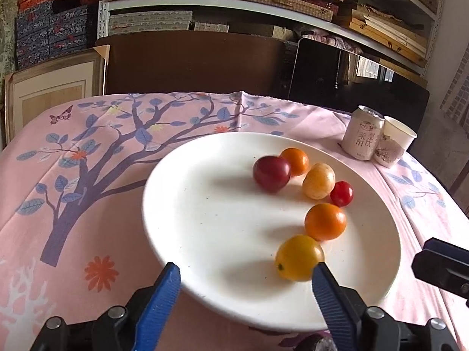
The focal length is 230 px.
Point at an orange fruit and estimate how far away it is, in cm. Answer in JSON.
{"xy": [325, 219], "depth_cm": 20.1}
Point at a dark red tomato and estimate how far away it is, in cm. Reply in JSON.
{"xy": [270, 170], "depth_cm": 23.8}
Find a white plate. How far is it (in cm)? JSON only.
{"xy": [209, 219], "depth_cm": 21.6}
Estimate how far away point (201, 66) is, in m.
0.898
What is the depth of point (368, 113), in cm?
33.8
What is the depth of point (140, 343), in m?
0.062
